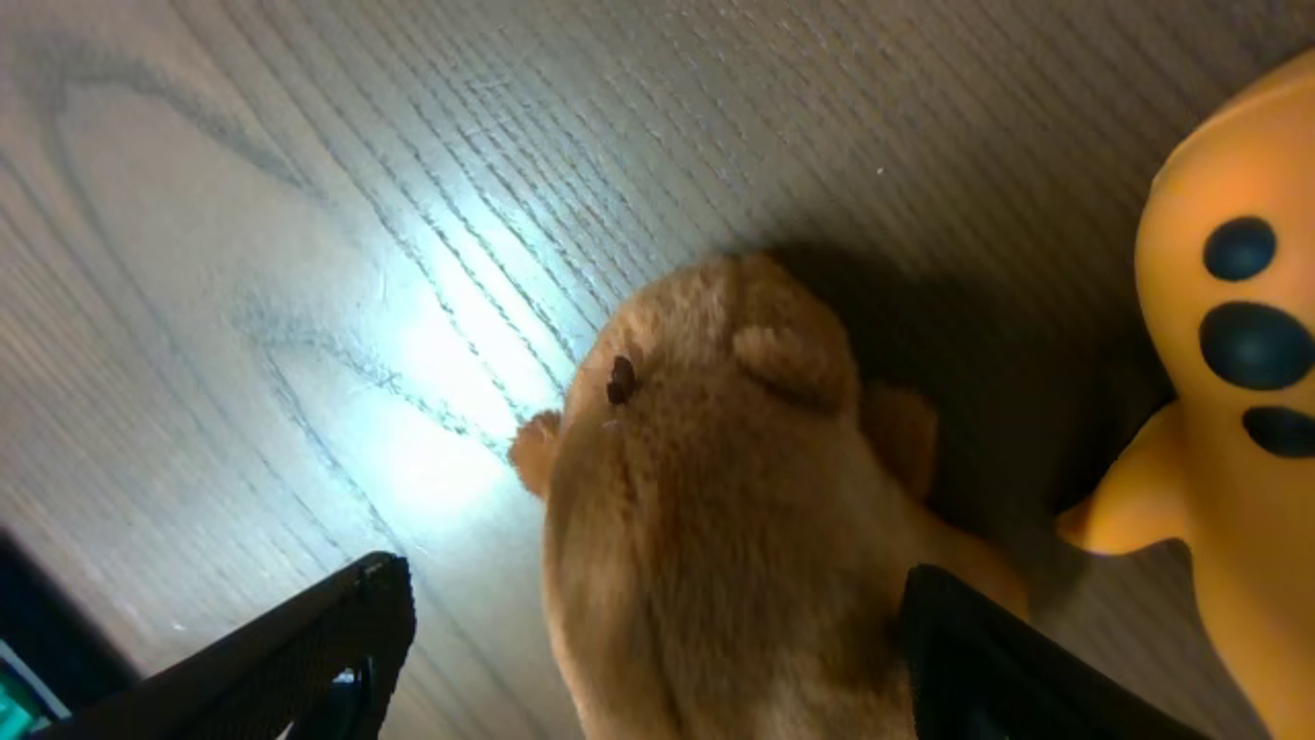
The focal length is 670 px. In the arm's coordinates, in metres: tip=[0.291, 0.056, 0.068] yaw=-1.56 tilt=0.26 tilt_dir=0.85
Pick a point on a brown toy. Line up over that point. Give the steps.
Brown toy: at (736, 531)
Spot straight below the gripper: (657, 590)
Gap right in the picture: about 0.011 m
Gap up in the picture: about 0.007 m
Picture right, in the arm's axes = (cos(yaw), sin(yaw)) = (cos(-1.56), sin(-1.56)) = (0.011, -1.000)
Picture up, in the arm's axes = (-sin(yaw), cos(yaw)) = (1.000, 0.011)
Move = gap right * picture right + gap up * picture up = 0.011 * (0.011, -1.000) + 0.007 * (1.000, 0.011) = (0.007, -0.011) m
New position = tip + move = (0.291, 0.056) + (0.007, -0.011) = (0.298, 0.045) m
Length of the move = sqrt(0.007^2 + (-0.011)^2) = 0.013 m
Lined up before moving (within 0.02 m)? 0.013 < 0.02, so yes
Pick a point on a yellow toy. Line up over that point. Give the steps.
Yellow toy: at (1207, 484)
Spot straight below the gripper: (657, 590)
Gap right in the picture: about 0.094 m
Gap up in the picture: about 0.007 m
Picture right, in the arm's axes = (cos(yaw), sin(yaw)) = (cos(-1.56), sin(-1.56)) = (0.011, -1.000)
Picture up, in the arm's axes = (-sin(yaw), cos(yaw)) = (1.000, 0.011)
Move = gap right * picture right + gap up * picture up = 0.094 * (0.011, -1.000) + 0.007 * (1.000, 0.011) = (0.008, -0.094) m
New position = tip + move = (0.291, 0.056) + (0.008, -0.094) = (0.299, -0.038) m
Length of the move = sqrt(0.008^2 + (-0.094)^2) = 0.094 m
Lined up before moving (within 0.02 m)? 0.094 >= 0.02, so no
